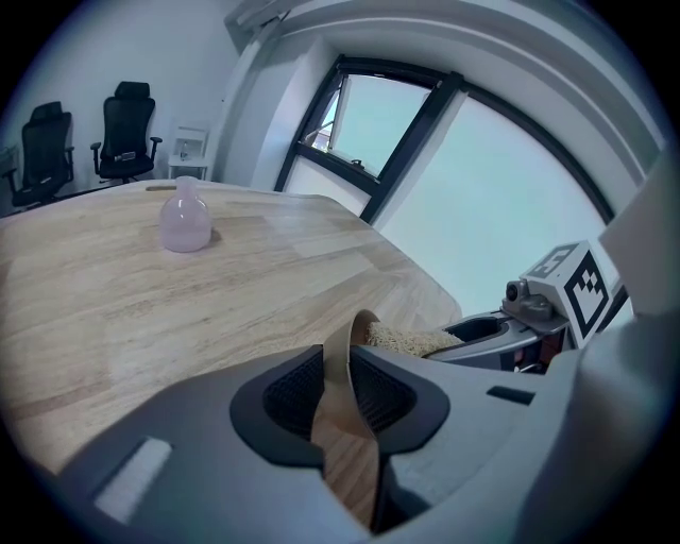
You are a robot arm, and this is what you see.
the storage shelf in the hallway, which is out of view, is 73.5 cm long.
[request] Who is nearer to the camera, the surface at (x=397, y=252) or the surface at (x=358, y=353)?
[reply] The surface at (x=358, y=353) is closest.
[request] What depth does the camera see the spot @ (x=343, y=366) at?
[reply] 9.9 cm.
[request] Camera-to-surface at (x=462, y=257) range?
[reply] 80.2 cm from the camera.
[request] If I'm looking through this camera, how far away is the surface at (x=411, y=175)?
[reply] About 85.1 cm.
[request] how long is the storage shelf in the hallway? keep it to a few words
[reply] 73.5 cm long
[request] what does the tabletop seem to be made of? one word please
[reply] wood
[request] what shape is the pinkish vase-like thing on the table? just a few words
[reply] rounded body with a narrow neck
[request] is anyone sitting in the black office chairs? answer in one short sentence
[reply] no, the chairs are empty.
